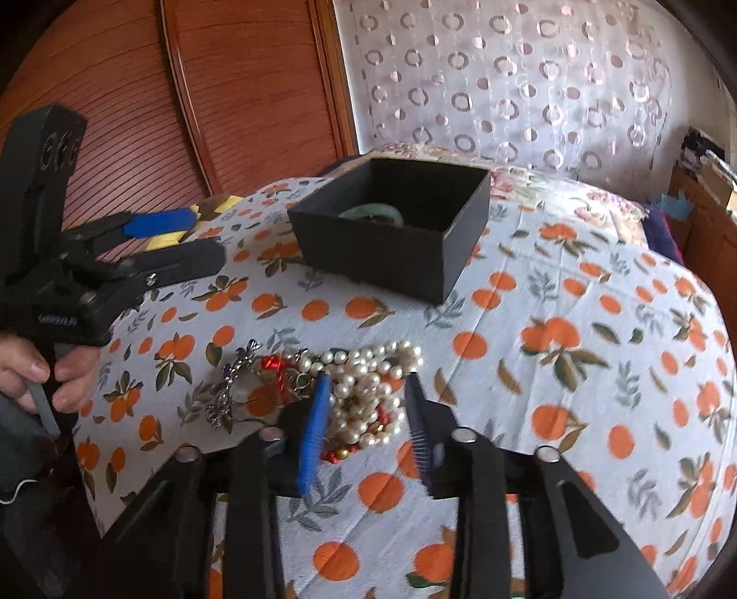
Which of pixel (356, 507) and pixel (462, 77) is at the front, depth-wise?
pixel (356, 507)
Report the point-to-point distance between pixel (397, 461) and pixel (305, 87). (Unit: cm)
132.4 cm
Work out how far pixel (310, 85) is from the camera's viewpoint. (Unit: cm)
92.6 cm
